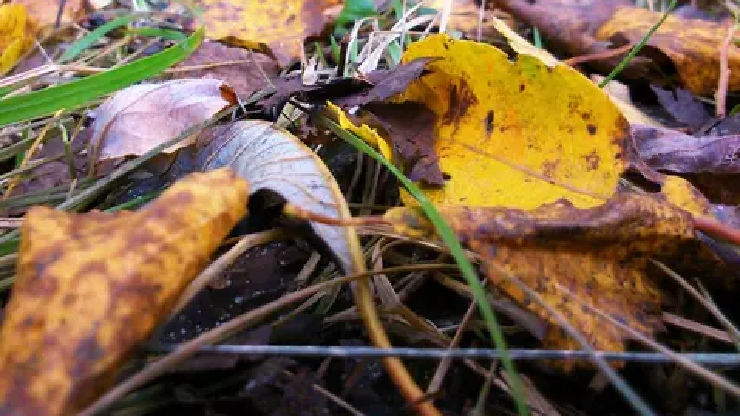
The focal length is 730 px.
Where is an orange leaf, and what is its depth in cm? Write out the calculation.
Position in the image: (266, 19)
Opposite edges: (204, 16), (326, 23)
Apparent size = sqrt((326 - 204)^2 + (23 - 16)^2) = 122 px
Physical size: about 4.9 cm
Distance = focal length * physical size / apparent size = 730 * 4.9 / 122 = 29.3 cm
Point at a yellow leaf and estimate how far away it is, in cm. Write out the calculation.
Position in the image: (518, 129)
Opposite edges: (403, 61), (620, 175)
Apparent size = sqrt((620 - 403)^2 + (175 - 61)^2) = 245 px
Physical size: about 6.2 cm
Distance = focal length * physical size / apparent size = 730 * 6.2 / 245 = 18.5 cm
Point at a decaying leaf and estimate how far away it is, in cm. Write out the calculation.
Position in the image: (578, 259)
Opposite edges: (396, 228), (708, 259)
Apparent size = sqrt((708 - 396)^2 + (259 - 228)^2) = 314 px
Physical size: about 6.6 cm
Distance = focal length * physical size / apparent size = 730 * 6.6 / 314 = 15.3 cm
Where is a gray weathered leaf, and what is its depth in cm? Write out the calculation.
Position in the image: (280, 173)
Opposite edges: (217, 127), (349, 252)
Apparent size = sqrt((349 - 217)^2 + (252 - 127)^2) = 182 px
Physical size: about 4.3 cm
Distance = focal length * physical size / apparent size = 730 * 4.3 / 182 = 17.2 cm
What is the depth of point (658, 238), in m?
0.16
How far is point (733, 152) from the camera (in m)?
0.19
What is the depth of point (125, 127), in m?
0.20
